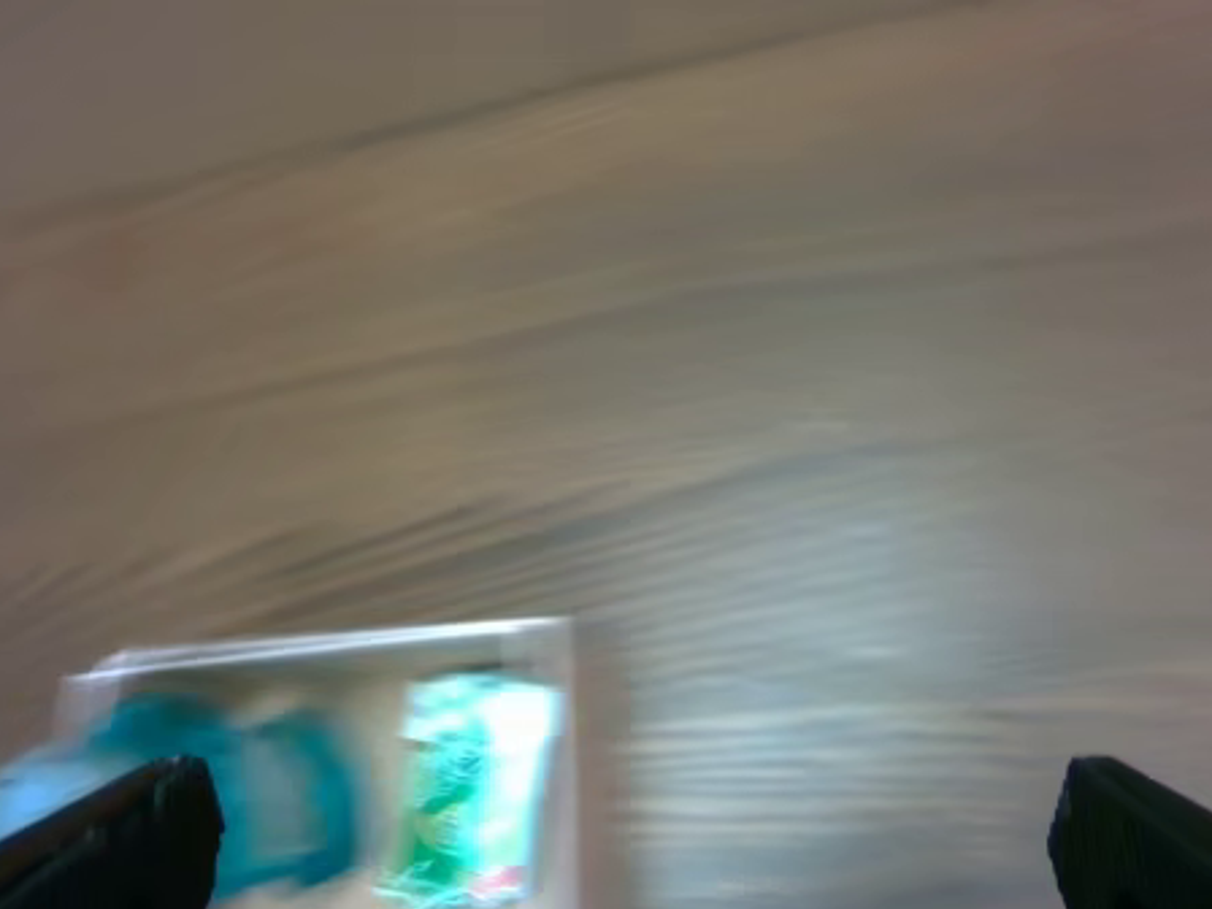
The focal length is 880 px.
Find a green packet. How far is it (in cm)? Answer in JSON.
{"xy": [482, 715], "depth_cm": 38.6}
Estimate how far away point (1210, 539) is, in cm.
37.4
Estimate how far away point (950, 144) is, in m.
0.463
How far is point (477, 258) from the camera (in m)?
0.502
